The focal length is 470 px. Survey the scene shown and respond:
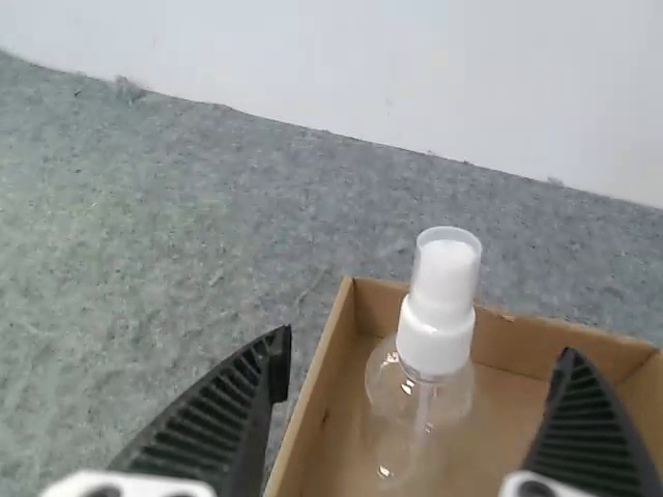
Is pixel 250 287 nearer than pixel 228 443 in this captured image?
No

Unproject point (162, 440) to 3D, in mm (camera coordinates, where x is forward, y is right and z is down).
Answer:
(84, -30, 35)

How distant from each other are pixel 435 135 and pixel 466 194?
6.1 centimetres

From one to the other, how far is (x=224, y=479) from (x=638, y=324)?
1.043ft

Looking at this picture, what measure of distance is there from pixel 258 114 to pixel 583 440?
0.425 m

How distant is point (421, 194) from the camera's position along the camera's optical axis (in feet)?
1.270

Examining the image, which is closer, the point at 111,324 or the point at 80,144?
the point at 111,324

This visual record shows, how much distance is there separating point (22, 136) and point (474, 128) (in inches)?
16.51

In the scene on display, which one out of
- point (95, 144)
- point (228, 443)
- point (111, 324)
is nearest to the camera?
point (228, 443)

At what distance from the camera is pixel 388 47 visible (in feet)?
1.196

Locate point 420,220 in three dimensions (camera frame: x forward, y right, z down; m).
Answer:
(0.371, 0.073, -0.021)

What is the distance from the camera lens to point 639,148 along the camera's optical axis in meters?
0.348

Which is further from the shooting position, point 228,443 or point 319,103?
point 319,103

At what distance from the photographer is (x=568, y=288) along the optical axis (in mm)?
332

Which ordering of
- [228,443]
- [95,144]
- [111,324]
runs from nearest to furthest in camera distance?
[228,443]
[111,324]
[95,144]

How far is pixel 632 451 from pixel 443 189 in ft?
1.037

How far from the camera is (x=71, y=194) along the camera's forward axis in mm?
401

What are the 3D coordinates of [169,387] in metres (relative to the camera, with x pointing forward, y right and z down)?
(0.288, -0.097, 0.086)

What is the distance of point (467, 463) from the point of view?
0.823 feet

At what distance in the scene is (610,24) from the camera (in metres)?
0.294

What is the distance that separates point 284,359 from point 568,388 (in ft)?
0.216

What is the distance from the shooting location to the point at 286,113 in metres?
0.449

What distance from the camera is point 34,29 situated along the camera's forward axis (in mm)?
498
